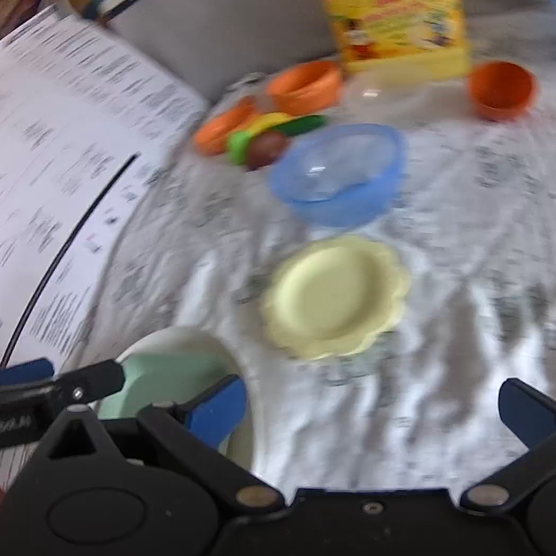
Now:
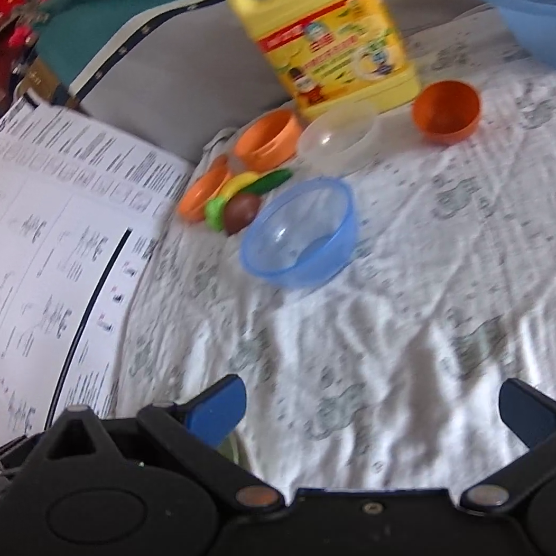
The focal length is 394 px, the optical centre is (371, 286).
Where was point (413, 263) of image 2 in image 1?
[454, 222]
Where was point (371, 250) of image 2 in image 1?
[410, 203]
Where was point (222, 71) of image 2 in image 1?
[266, 15]
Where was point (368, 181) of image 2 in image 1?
[411, 139]
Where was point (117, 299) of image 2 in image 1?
[111, 222]
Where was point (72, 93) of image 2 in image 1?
[102, 11]
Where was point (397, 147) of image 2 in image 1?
[443, 114]
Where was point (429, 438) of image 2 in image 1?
[463, 396]
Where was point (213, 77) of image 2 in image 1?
[254, 19]
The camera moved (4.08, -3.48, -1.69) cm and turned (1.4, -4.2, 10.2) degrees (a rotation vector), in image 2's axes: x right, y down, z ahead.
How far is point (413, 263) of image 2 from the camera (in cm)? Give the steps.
Same point in image 1: (454, 222)
Lens distortion: small
Corrected for the turn = (454, 222) rotated by (-1.4, 4.2, -10.2) degrees = (472, 214)
Disparity in x = 472 - 413 = 59 px
Pixels from centre = 472 - 371 = 101 px
Depth = (focal length · move right - pixels from centre · move ahead) / disparity = (394 · 4.08 - 101 · (-1.69)) / 59 = (1607.52 - (-170.69)) / 59 = 1778.21 / 59 = 30.1 cm
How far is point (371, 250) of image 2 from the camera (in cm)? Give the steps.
Same point in image 1: (410, 203)
Lens distortion: small
Corrected for the turn = (410, 203) rotated by (-1.4, 4.2, -10.2) degrees = (424, 204)
Disparity in x = 424 - 371 = 53 px
Pixels from centre = 424 - 371 = 53 px
Depth = (focal length · move right - pixels from centre · move ahead) / disparity = (394 · 4.08 - 53 · (-1.69)) / 53 = (1607.52 - (-89.57)) / 53 = 1697.09 / 53 = 32.0 cm
